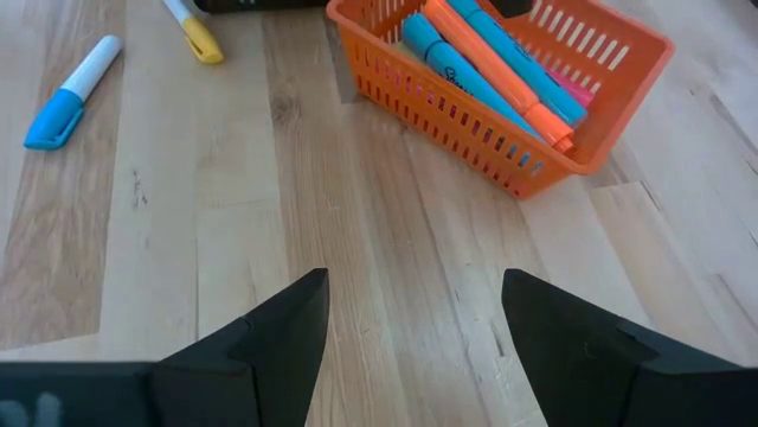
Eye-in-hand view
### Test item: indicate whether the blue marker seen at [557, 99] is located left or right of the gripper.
right

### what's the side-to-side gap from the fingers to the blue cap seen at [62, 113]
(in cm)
18.8 centimetres to the left

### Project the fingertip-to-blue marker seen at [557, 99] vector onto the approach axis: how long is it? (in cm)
11.9 centimetres

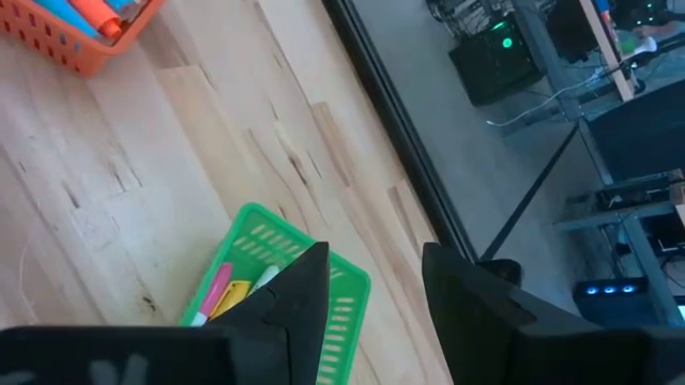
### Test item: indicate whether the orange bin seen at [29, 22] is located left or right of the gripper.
left

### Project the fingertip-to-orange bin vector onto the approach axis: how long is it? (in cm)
10.4 centimetres

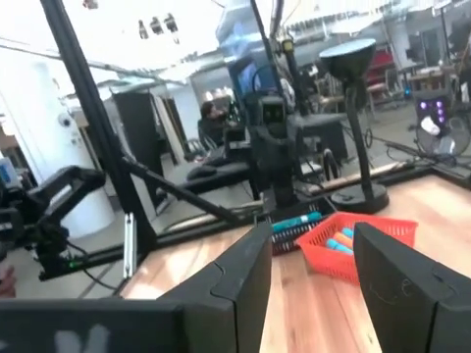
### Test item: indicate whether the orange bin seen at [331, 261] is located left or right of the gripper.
right

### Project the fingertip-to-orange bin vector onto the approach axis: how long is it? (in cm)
29.1 centimetres

